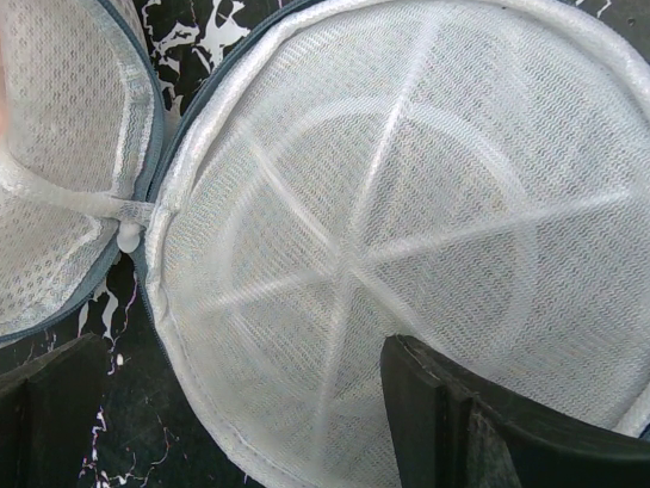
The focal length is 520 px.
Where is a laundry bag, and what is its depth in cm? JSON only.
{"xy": [427, 175], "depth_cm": 14.6}
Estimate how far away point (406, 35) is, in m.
0.143
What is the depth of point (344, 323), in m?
0.160
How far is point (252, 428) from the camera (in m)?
0.177
